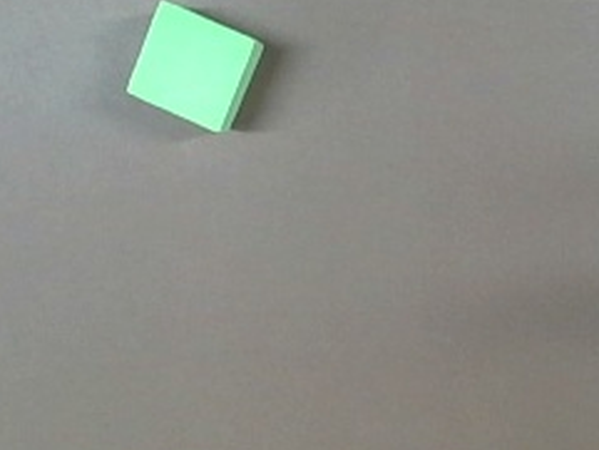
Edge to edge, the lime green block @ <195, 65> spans 6.4 cm.
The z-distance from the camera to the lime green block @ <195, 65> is 56.9 cm.
